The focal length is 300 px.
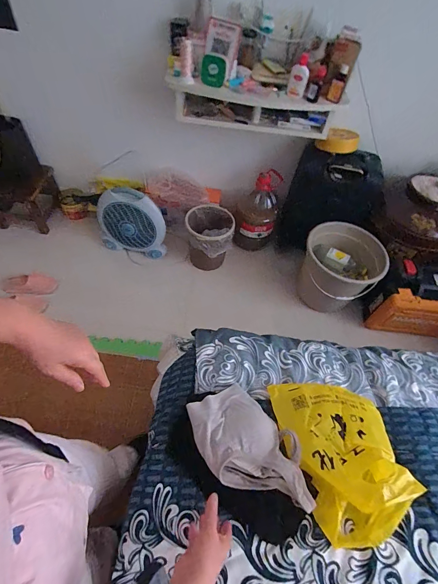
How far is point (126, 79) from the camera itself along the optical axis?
1.438 meters

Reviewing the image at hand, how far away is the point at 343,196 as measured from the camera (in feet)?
4.882

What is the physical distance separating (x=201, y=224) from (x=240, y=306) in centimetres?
54.0

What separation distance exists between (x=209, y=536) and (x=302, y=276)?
1.377 metres

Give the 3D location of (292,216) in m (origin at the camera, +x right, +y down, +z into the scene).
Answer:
(0.396, -0.409, 1.625)

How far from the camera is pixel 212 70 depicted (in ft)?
3.491

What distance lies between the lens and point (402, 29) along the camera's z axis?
3.934ft

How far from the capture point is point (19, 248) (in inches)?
77.78

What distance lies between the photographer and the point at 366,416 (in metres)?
0.634

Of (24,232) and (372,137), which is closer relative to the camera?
(372,137)

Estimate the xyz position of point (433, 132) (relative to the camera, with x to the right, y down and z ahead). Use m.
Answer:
(1.087, -0.808, 1.522)

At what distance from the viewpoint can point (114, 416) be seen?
1.186 meters

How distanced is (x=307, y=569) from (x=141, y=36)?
1705 mm

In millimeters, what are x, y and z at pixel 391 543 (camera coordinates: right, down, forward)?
(314, 459, 549)

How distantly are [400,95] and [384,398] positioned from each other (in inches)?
58.15

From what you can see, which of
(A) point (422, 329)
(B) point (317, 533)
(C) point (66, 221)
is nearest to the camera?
(B) point (317, 533)

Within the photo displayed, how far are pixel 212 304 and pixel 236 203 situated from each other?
60.7 cm

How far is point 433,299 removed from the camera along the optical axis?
4.587ft

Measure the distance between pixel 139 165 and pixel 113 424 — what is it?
4.264ft

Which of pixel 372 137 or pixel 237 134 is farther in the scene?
pixel 372 137

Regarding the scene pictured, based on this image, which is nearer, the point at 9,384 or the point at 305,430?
the point at 305,430

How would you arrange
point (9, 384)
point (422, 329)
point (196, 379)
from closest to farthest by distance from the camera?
point (196, 379) → point (9, 384) → point (422, 329)

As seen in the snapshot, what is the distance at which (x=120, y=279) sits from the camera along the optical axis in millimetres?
1892
